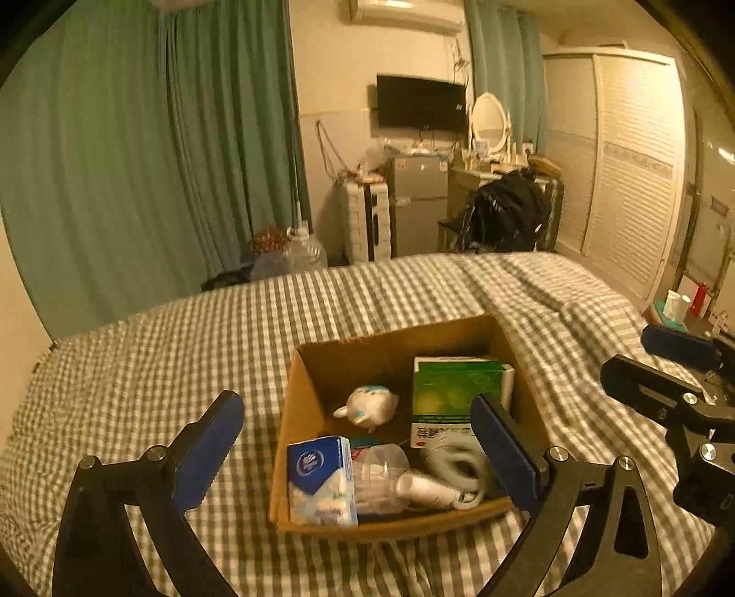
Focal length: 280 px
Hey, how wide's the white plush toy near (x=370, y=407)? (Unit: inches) 2.1 inches
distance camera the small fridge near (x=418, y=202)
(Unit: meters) 1.763 meters
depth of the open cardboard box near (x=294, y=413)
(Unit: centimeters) 24.1 centimeters
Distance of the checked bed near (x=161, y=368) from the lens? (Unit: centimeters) 39.4 centimeters
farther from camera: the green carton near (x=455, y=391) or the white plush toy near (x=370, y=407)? the white plush toy
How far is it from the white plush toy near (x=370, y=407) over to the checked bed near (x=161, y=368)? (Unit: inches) 14.5 inches
